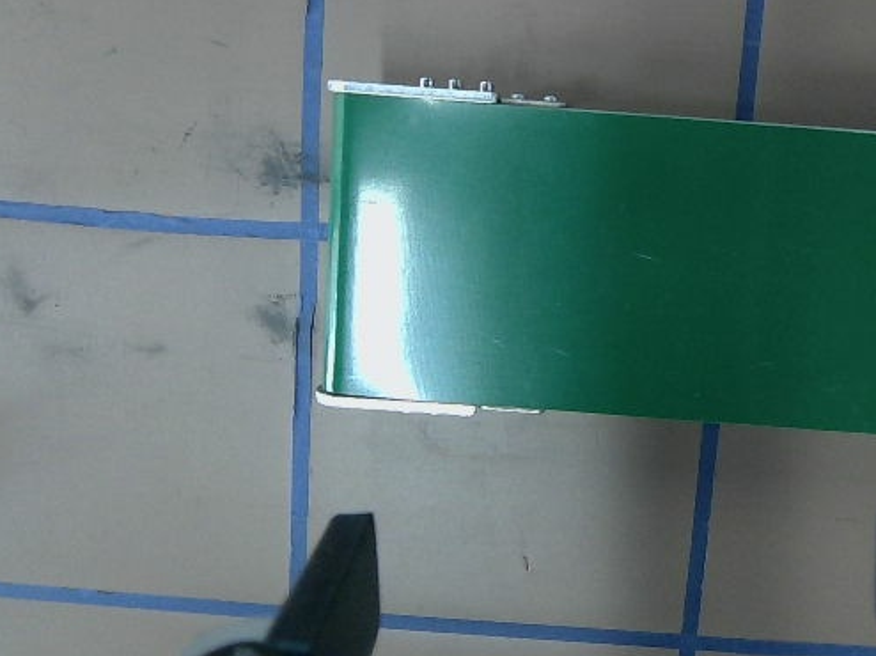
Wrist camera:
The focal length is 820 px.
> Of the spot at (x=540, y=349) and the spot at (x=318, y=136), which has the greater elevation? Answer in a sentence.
The spot at (x=540, y=349) is higher.
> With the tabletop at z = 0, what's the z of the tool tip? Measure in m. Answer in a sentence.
The tips are 0.316 m up.
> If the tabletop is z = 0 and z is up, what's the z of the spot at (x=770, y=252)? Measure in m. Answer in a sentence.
Its height is 0.066 m.
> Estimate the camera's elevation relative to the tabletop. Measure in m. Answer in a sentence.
The camera is at 0.467 m.
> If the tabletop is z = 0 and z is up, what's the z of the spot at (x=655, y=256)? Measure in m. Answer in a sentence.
It's 0.067 m up.
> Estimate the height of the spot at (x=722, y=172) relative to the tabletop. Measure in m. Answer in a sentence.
It's 0.066 m up.
